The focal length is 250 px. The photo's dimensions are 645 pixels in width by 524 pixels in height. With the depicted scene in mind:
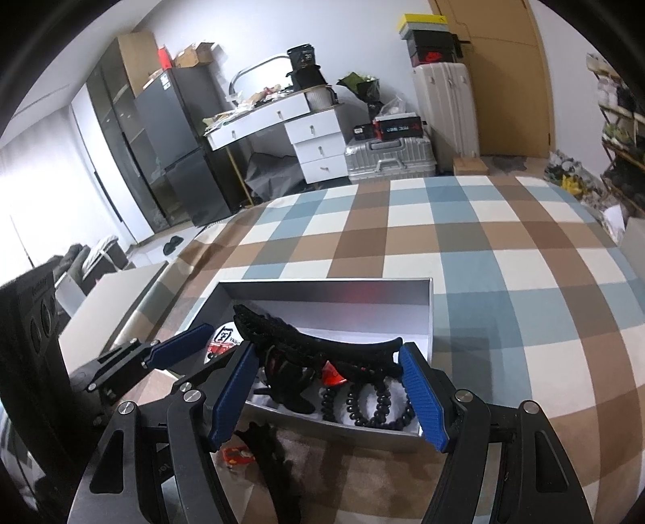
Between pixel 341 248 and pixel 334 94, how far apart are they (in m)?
1.554

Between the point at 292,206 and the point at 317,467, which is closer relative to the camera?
the point at 317,467

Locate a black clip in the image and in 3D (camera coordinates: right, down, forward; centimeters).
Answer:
[269,459], at (-4.2, 12.5, 13.6)

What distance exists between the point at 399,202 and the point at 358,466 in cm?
35.6

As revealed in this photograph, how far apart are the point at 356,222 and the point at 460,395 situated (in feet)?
1.026

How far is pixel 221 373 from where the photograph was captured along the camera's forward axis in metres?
0.086

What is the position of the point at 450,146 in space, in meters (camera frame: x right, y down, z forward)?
(0.707, -0.779, 1.179)

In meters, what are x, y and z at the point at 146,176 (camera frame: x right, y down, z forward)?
(-1.849, -1.039, 1.829)

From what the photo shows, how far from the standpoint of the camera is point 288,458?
0.142m

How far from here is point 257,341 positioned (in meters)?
0.119

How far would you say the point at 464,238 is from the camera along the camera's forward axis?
0.266 m

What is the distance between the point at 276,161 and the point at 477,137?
153.3 centimetres

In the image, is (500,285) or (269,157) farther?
(269,157)

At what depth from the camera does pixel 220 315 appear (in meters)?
0.215

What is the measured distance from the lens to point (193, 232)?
199.3cm

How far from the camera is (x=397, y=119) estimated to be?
3.371 ft

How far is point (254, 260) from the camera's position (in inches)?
14.17

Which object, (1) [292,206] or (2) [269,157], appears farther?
(2) [269,157]
